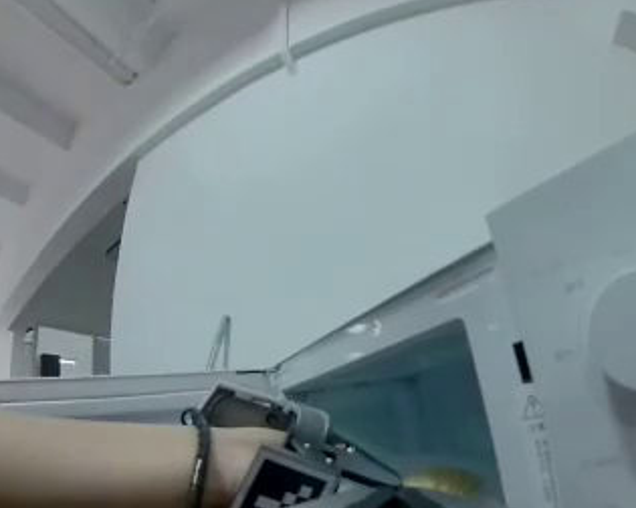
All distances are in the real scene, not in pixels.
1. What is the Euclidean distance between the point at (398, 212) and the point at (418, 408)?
Approximately 0.519 metres.
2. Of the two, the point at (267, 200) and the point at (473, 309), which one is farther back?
That would be the point at (267, 200).
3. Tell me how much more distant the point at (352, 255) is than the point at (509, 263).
Looks like 0.706 metres.
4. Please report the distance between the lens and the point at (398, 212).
The point at (398, 212) sits about 0.805 metres away.
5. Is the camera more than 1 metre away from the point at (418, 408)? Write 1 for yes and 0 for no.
0
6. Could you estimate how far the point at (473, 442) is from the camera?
0.370 metres, roughly.
